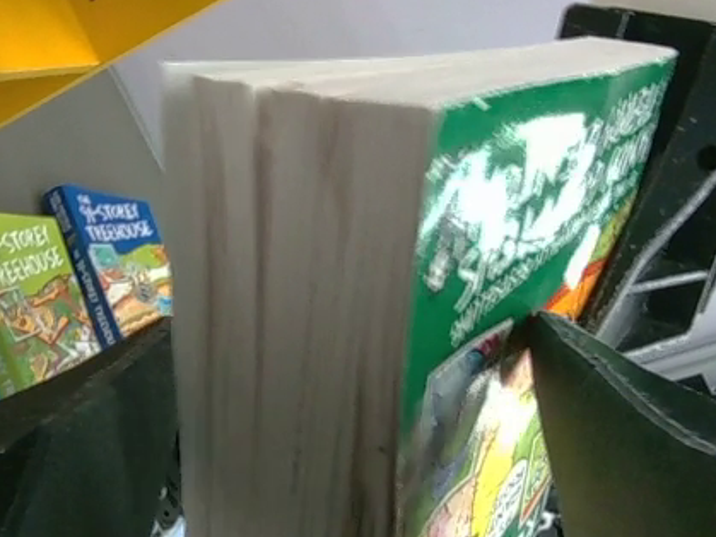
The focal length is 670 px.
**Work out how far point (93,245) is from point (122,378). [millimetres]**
Approx. 544 millimetres.

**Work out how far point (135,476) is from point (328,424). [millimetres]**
Approx. 35 millimetres.

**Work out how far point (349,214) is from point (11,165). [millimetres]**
Approx. 602 millimetres.

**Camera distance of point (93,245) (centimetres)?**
Approx. 60.8 centimetres.

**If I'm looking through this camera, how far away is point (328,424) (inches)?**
Approx. 4.3 inches.

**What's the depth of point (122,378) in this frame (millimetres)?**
Approx. 106 millimetres.

